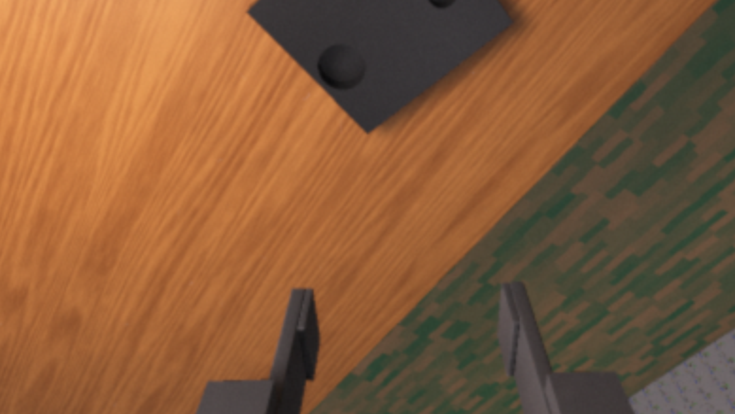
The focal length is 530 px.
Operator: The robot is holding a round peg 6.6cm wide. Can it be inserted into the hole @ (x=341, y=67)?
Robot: Nope
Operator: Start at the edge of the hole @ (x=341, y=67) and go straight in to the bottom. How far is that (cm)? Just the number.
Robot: 1.5
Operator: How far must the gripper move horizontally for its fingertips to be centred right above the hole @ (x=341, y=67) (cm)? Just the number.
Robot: 4.7
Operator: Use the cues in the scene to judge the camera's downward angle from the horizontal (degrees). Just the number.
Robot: 53
